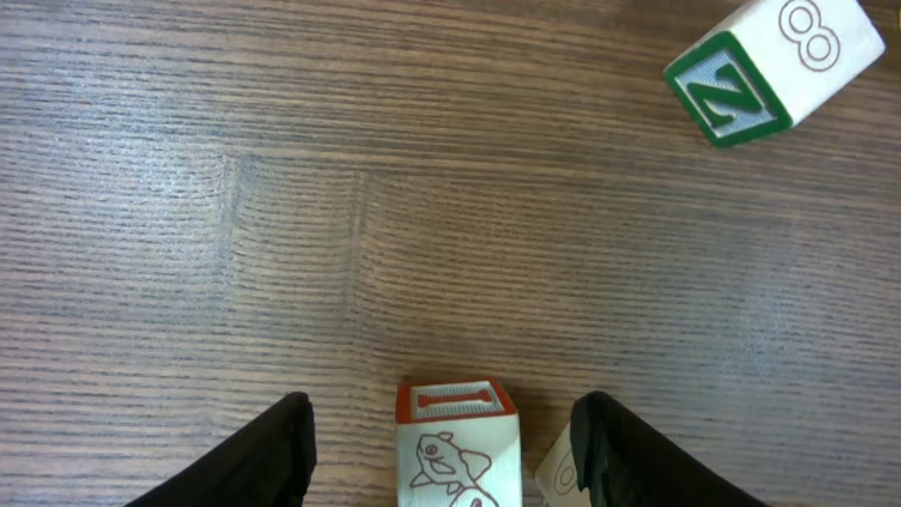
left/right shift for the cube near (790, 48): Right 3.3 inches
tool tip to the cube near (790, 48) along axis: 2.1 inches
required vertical fingertip shift to the cube near (790, 48), wrist frame: Up 2.7 inches
